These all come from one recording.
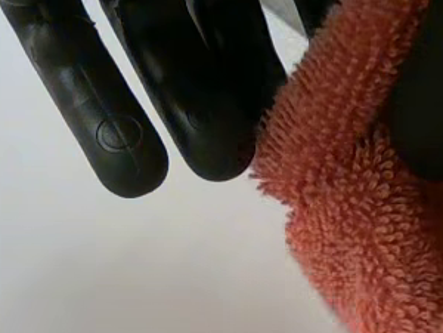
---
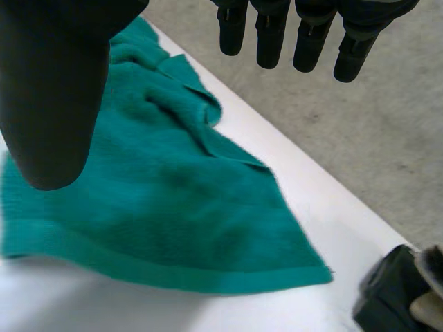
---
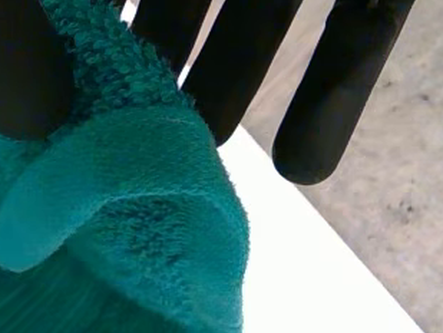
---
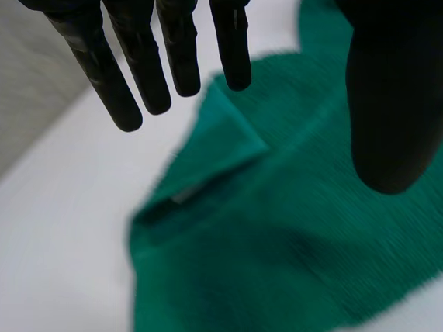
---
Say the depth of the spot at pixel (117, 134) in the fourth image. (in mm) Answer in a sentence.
The depth is 423 mm.
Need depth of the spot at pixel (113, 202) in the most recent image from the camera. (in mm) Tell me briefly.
Looks like 314 mm.
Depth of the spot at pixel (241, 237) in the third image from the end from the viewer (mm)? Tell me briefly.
Looks like 263 mm.
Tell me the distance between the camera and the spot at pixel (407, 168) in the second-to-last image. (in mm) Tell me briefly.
Roughly 634 mm.
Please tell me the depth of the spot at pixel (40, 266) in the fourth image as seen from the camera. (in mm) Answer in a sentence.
The camera is 302 mm from the spot at pixel (40, 266) in the fourth image.
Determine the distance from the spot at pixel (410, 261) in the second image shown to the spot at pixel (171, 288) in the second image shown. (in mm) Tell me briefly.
About 305 mm apart.
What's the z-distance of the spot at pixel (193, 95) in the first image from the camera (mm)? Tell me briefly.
130 mm from the camera.
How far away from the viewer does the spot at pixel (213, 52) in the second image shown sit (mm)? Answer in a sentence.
It's 693 mm away.
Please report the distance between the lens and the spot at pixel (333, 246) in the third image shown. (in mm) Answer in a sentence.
Its depth is about 634 mm.
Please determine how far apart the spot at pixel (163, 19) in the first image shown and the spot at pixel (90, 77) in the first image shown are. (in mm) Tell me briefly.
Around 21 mm.
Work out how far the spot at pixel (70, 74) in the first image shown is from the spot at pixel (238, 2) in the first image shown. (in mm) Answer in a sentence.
I get 44 mm.
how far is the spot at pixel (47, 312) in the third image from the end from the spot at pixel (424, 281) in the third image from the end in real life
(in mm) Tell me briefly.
About 363 mm apart.
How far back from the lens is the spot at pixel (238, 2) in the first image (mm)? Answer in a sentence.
It's roughly 144 mm from the lens.
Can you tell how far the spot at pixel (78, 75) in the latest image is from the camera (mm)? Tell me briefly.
608 mm, roughly.
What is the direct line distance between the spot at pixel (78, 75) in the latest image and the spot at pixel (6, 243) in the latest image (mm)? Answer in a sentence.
It's about 363 mm.
